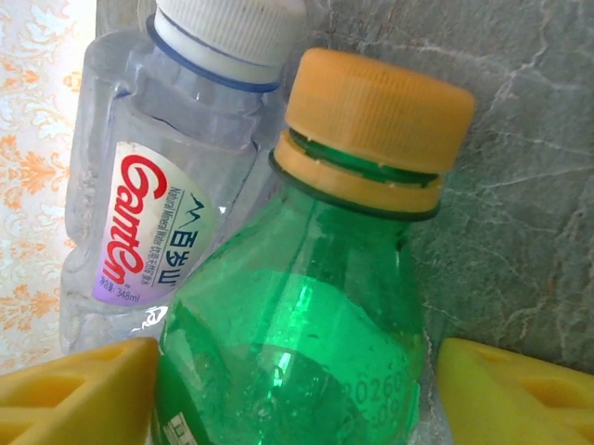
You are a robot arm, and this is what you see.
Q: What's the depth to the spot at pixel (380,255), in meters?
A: 0.073 meters
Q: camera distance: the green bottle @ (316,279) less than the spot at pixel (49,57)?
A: yes
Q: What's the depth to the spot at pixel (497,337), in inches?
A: 3.3 inches
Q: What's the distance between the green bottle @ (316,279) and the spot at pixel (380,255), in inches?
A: 0.6 inches
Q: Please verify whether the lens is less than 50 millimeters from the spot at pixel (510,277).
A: no
